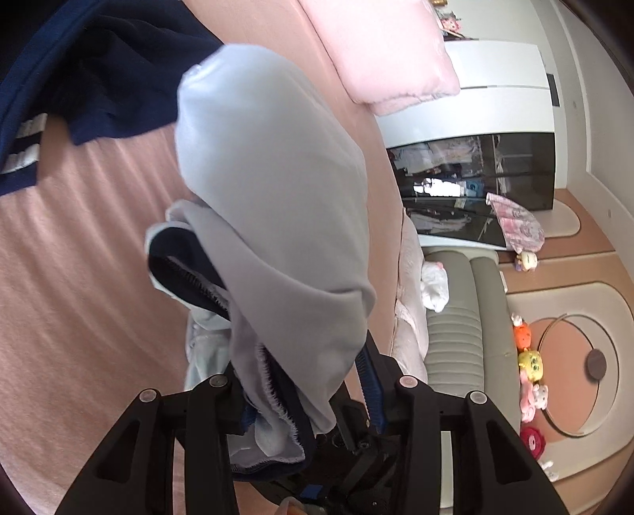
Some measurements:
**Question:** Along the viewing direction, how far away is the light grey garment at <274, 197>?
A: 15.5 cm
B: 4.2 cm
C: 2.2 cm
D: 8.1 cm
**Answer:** D

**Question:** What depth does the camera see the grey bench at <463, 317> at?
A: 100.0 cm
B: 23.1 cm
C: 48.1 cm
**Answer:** A

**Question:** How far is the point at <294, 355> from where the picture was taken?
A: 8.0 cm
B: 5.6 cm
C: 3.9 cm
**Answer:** A

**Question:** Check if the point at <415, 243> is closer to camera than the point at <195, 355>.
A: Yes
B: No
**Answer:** B

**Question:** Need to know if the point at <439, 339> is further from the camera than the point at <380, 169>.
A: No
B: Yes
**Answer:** B

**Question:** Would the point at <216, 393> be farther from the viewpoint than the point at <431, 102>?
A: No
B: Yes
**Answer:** A

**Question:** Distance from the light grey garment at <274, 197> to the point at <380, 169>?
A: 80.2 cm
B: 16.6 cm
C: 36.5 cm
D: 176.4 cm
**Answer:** A

